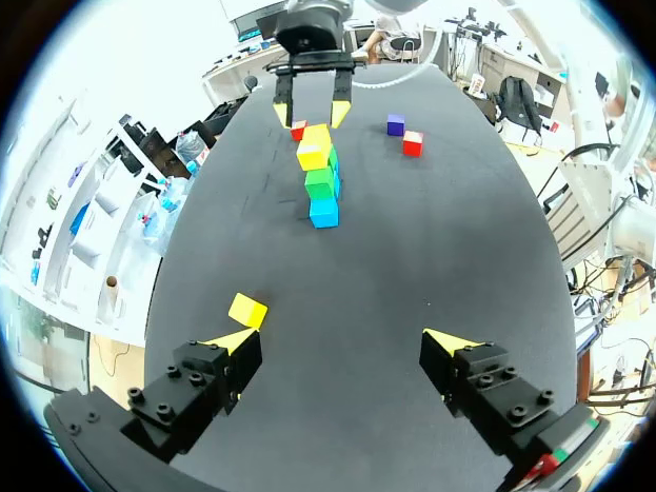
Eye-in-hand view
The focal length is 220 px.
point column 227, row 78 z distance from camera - 226.7 centimetres
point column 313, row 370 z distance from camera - 21.5 centimetres
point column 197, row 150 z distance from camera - 168.2 centimetres
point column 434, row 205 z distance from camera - 27.6 centimetres
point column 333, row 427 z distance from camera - 17.9 centimetres
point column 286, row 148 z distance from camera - 40.5 centimetres
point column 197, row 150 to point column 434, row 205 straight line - 214.4 centimetres
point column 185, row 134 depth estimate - 158.3 centimetres
